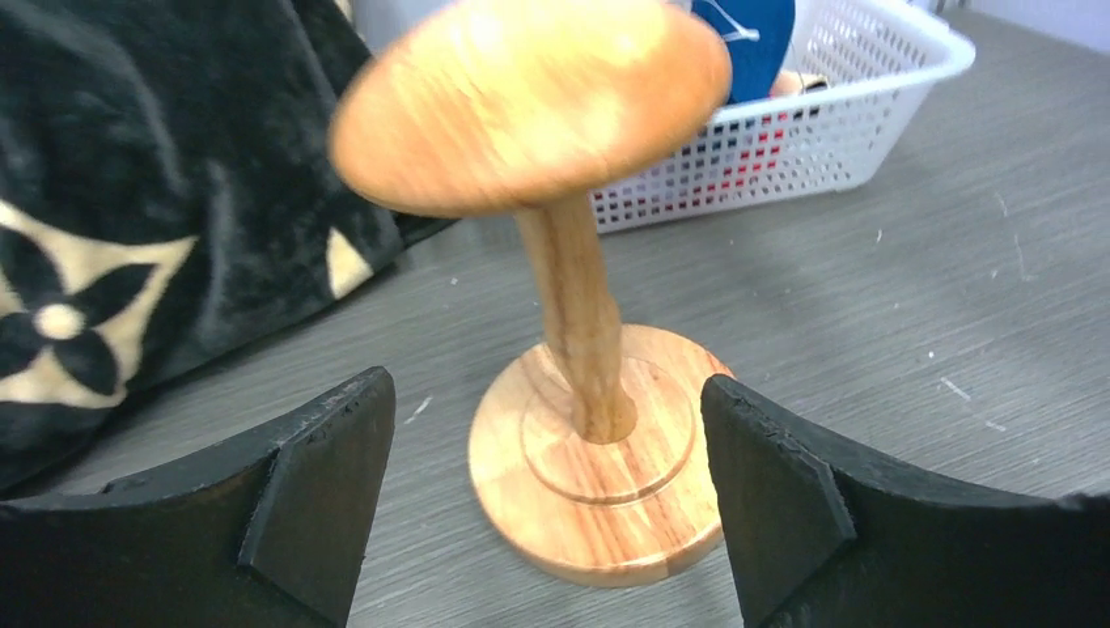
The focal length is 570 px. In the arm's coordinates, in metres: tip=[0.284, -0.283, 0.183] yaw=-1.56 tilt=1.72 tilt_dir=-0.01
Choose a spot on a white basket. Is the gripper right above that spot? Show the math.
White basket: at (803, 144)
Going straight down, the gripper lands at: (603, 622)
Gap right in the image ≈ 0.162 m
Gap up in the image ≈ 0.268 m
Image right, in the arm's axes = (cos(yaw), sin(yaw)) = (cos(-1.56), sin(-1.56)) = (0.011, -1.000)
Image up, in the arm's axes = (-sin(yaw), cos(yaw)) = (1.000, 0.011)
Move = gap right × image right + gap up × image up = 0.162 × (0.011, -1.000) + 0.268 × (1.000, 0.011) = (0.270, -0.159) m
Target = tip + move = (0.284, -0.283) + (0.270, -0.159) = (0.554, -0.442) m
Distance to move = √(0.270² + (-0.159)²) = 0.313 m
Lined up (within 0.02 m)? 0.313 ≥ 0.02, so no
